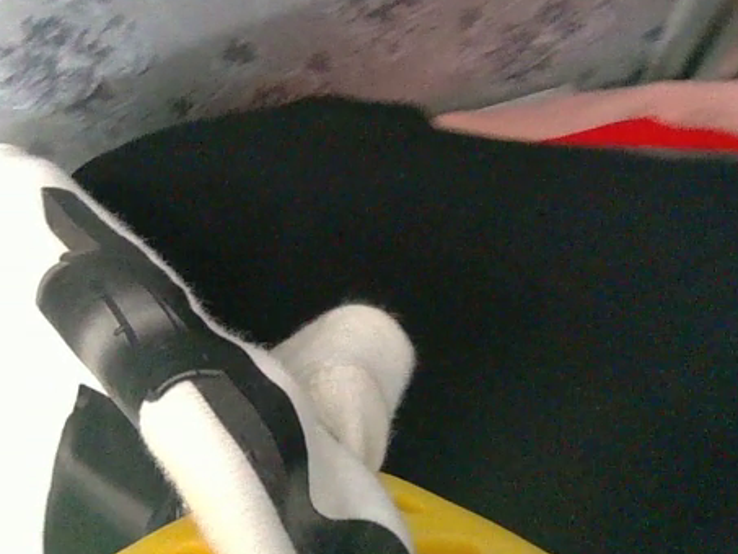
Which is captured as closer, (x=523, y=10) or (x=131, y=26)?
(x=131, y=26)

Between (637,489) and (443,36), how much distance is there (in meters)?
0.17

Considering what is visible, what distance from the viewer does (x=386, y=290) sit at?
182 millimetres

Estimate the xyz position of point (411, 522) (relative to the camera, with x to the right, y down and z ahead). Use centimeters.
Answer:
(0.5, 3.0, 7.8)

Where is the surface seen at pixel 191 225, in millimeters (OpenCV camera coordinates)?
(-56, -16, 195)

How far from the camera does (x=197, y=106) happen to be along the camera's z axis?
0.806 ft

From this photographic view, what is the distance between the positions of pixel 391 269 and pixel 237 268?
4.7 centimetres

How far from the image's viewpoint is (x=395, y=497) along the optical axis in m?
0.08

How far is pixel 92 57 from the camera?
0.21m

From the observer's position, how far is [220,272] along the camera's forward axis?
0.19 meters

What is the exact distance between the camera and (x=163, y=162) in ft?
0.67

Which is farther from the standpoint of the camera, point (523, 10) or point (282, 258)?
point (523, 10)

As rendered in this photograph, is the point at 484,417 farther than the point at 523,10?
No

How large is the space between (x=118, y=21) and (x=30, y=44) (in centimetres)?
2.9

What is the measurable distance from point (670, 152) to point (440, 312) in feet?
0.44

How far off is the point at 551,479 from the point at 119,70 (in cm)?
19.4

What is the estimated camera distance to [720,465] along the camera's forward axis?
186mm

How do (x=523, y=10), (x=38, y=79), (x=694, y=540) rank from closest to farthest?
(x=694, y=540), (x=38, y=79), (x=523, y=10)

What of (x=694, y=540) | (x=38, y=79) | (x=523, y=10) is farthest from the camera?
(x=523, y=10)

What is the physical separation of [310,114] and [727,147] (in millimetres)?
165

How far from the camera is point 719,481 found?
0.18m

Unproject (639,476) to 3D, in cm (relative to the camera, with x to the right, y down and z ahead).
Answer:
(7.6, 5.7, 18.6)

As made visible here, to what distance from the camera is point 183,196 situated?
0.648ft
